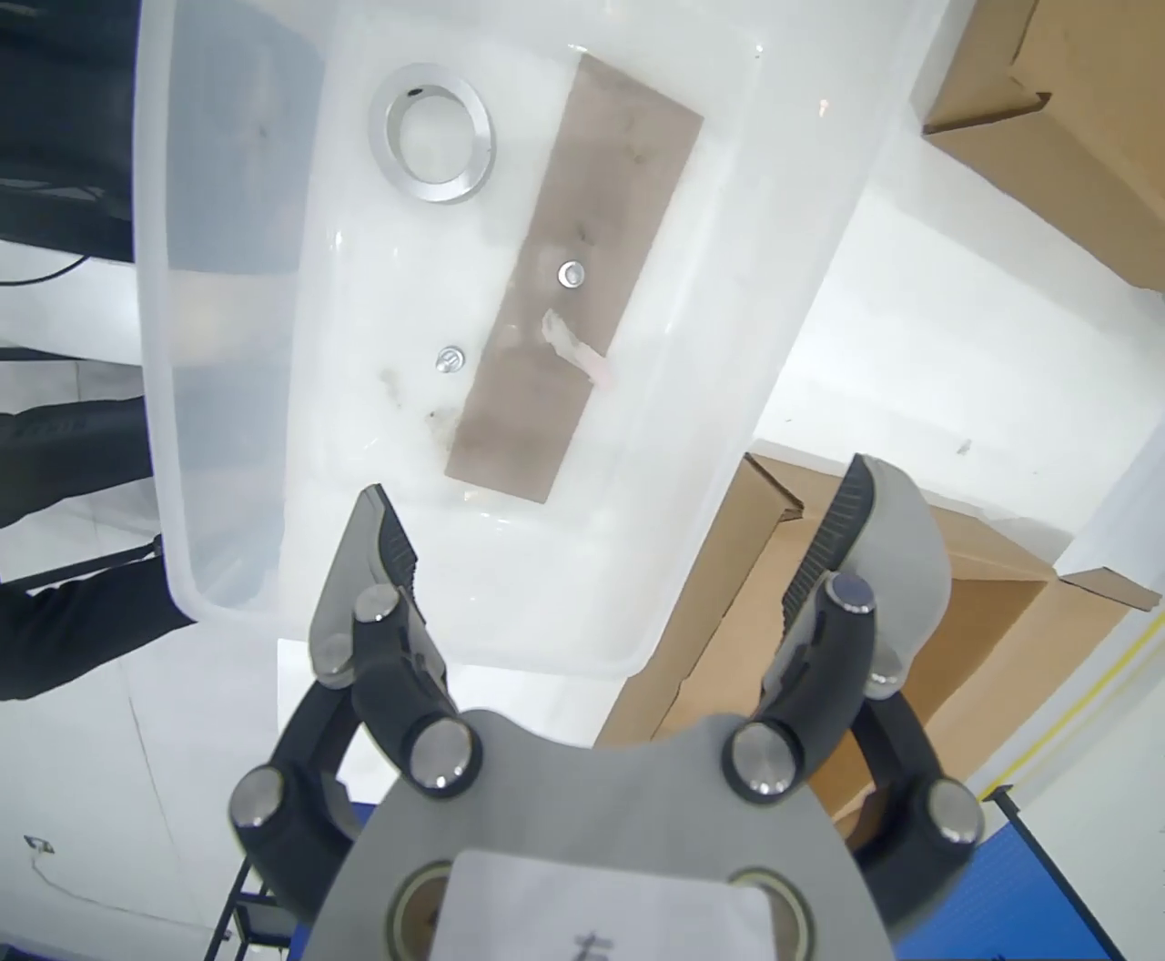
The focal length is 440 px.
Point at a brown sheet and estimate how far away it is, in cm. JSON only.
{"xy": [620, 165], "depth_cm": 19.6}
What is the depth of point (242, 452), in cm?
19.2
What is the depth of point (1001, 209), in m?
0.225
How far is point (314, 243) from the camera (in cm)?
19.1
